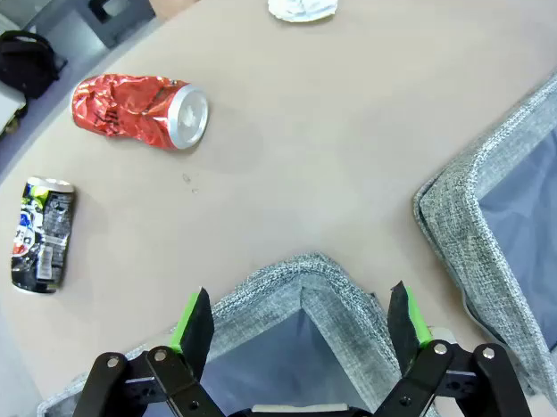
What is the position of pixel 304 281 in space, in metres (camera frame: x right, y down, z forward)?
(0.018, 0.051, 0.222)

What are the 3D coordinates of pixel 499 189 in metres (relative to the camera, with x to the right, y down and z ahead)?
(0.172, -0.016, 0.211)

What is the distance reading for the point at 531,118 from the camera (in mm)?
205

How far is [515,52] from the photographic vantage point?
8.91 inches

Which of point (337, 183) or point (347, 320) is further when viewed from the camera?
point (337, 183)

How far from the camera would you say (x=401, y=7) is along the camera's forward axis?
0.824ft

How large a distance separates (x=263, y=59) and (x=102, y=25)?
5.397ft

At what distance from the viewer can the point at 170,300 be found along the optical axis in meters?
0.254

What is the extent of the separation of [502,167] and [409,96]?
9.5 centimetres

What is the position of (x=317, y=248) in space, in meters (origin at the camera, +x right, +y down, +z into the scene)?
(0.029, 0.030, 0.239)

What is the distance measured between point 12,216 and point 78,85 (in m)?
0.199

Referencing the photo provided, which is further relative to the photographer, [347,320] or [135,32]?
[135,32]

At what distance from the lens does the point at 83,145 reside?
0.956ft

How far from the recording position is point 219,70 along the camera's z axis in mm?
272

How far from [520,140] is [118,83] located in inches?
13.40

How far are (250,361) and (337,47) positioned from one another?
270 mm

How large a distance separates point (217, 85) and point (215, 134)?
0.156ft

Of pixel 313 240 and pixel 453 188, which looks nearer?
pixel 453 188

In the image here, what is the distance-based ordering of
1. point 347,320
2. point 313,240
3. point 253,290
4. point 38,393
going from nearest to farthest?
1. point 253,290
2. point 347,320
3. point 313,240
4. point 38,393

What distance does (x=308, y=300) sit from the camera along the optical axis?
0.224 m

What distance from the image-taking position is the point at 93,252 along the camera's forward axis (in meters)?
0.274

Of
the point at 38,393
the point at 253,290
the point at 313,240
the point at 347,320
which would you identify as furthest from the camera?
the point at 38,393

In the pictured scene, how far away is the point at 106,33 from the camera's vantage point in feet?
4.536
